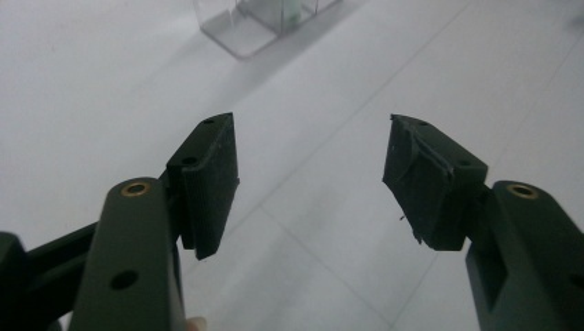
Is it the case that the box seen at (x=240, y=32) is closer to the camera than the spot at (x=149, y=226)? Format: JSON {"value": false}
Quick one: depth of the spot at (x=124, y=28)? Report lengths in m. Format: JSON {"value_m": 0.247}
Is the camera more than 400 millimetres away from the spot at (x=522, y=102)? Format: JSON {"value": false}
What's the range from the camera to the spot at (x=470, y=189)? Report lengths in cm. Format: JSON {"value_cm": 8.0}
